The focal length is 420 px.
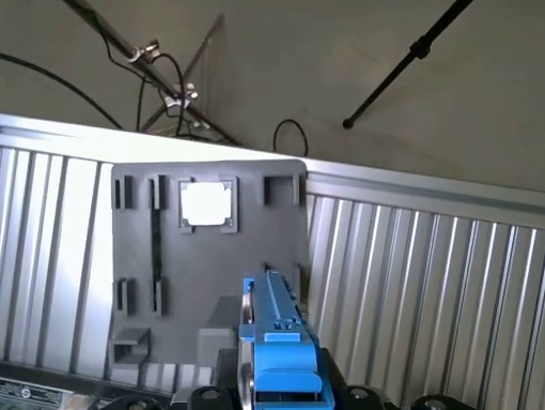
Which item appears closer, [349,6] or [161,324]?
[161,324]

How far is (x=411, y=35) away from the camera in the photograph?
1.286m

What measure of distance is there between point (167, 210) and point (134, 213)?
36mm

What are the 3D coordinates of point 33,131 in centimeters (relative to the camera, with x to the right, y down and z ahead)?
(-26.7, -8.2, 45.0)

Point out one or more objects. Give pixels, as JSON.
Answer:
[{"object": "disk", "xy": [246, 380]}]

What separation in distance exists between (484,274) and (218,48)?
1.065m

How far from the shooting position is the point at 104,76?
1.272 metres

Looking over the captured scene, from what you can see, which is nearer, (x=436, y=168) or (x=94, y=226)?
(x=94, y=226)

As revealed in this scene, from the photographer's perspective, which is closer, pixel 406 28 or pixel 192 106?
pixel 192 106

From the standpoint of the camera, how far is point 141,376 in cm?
44.9

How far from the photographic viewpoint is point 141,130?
1.016m

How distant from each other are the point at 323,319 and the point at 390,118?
0.964m

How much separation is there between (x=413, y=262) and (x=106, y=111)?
1.107m

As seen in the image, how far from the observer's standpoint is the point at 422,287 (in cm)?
45.2

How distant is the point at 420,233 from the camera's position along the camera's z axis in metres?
0.450

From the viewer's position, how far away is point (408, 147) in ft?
4.212

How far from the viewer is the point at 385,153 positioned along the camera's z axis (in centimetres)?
128.3

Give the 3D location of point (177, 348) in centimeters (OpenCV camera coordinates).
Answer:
(-10.2, 15.4, 44.5)
